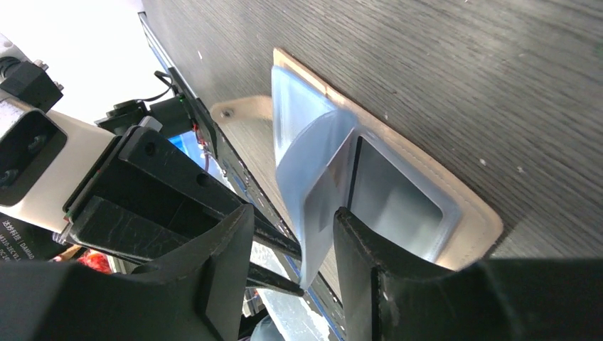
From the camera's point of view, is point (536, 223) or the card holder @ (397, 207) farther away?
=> card holder @ (397, 207)
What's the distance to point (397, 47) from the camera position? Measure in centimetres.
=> 11.5
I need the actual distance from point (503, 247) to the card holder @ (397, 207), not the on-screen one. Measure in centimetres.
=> 4.6
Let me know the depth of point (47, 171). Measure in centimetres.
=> 15.7
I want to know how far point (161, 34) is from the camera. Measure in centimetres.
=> 53.8
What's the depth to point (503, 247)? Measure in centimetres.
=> 11.0
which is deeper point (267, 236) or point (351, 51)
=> point (267, 236)
